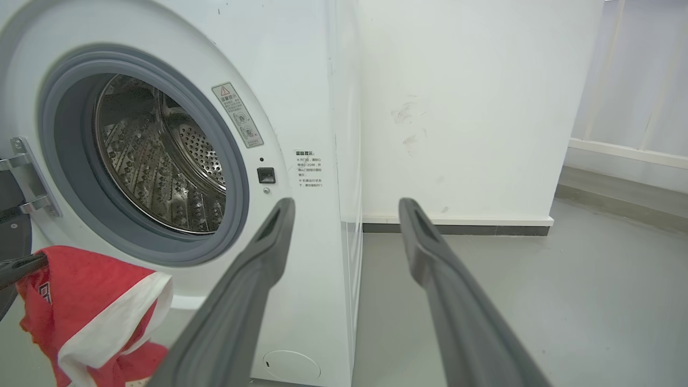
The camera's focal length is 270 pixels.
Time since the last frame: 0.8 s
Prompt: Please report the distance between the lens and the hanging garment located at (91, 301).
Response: 228 millimeters

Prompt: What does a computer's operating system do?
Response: It manages the computer's hardware and lets other programs run.

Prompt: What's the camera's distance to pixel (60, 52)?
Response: 325 millimeters

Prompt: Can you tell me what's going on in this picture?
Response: A gripper's two grey fingers point toward a room with an open white front-loading washing machine, while a red and white piece of fabric is held up at the lower left.

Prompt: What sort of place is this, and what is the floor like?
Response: It's a plain indoor space with pale walls and a smooth grey floor.

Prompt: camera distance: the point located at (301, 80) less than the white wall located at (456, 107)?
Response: Yes

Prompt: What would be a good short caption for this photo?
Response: Red and white cloth by an open washer

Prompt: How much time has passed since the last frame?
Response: 0.8 s

